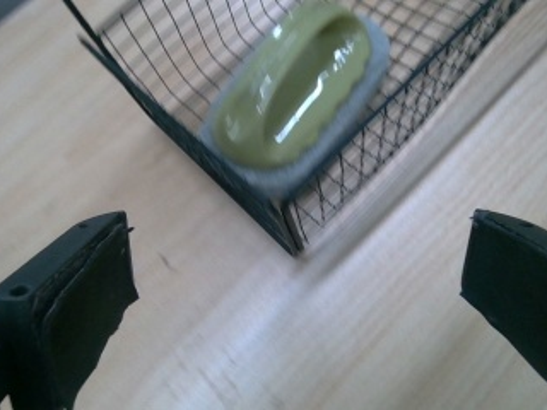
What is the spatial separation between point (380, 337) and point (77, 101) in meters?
0.274

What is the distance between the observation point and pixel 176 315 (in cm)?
21.0

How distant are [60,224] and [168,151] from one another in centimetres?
8.9

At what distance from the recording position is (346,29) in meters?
0.216

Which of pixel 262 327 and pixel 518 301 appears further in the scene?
pixel 262 327

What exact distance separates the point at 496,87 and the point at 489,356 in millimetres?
153

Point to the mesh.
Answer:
(293, 217)

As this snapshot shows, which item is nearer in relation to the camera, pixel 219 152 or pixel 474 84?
pixel 219 152

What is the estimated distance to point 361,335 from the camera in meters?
0.191

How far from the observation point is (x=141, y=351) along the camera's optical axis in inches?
8.12

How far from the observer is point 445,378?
178 mm

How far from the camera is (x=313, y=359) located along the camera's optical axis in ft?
0.626

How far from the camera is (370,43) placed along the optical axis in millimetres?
225

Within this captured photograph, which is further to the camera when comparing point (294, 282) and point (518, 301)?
point (294, 282)

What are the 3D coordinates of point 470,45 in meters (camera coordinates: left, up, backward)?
(-0.124, 0.101, -0.238)

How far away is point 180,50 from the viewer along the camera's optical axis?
282mm

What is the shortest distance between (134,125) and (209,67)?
0.070 metres

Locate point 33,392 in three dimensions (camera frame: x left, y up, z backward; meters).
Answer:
(0.040, -0.031, -0.059)
